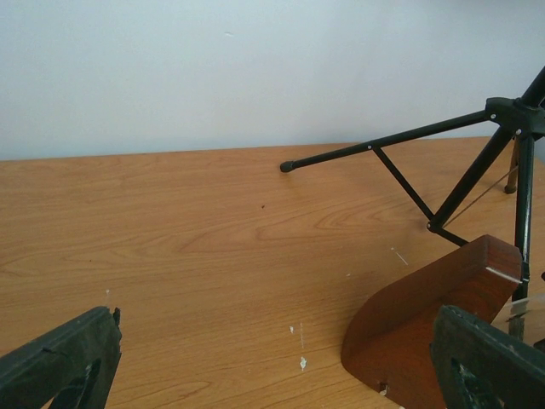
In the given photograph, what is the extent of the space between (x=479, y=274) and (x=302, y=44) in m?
0.411

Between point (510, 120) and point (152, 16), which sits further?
point (152, 16)

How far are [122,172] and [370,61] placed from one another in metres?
0.444

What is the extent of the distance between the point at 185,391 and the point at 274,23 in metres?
0.472

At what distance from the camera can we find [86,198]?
470 millimetres

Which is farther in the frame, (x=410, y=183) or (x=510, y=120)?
(x=410, y=183)

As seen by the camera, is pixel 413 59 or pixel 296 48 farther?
pixel 413 59

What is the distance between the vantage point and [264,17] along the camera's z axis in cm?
46.0

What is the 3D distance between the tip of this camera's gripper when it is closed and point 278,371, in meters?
0.288

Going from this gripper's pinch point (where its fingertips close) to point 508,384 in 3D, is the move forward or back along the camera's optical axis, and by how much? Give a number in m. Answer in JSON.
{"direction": "back", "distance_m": 0.031}

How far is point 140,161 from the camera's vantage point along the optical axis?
0.539 metres

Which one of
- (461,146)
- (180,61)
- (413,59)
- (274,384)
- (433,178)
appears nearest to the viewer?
(274,384)

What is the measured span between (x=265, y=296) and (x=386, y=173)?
0.350 m

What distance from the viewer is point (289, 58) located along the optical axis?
513 millimetres

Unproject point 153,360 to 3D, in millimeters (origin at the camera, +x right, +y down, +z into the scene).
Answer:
(-118, 158, 336)

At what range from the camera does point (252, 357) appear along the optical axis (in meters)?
0.354

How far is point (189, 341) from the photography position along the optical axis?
355mm

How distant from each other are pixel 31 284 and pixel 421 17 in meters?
0.657

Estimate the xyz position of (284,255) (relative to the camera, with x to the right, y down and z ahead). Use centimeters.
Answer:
(2.1, 6.8, 45.4)

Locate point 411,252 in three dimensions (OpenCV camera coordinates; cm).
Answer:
(21.0, 7.0, 49.1)

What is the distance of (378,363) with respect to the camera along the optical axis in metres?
0.323

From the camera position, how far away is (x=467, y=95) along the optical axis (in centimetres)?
67.0

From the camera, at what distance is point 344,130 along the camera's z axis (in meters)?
0.652

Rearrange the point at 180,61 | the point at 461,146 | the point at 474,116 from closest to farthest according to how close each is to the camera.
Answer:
the point at 474,116 → the point at 180,61 → the point at 461,146

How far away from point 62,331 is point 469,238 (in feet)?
1.920

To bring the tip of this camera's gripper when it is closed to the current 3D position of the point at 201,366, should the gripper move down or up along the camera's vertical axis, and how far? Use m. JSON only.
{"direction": "down", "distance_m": 0.130}

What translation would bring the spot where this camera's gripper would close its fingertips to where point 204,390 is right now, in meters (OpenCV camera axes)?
(-0.065, 0.147, 0.230)
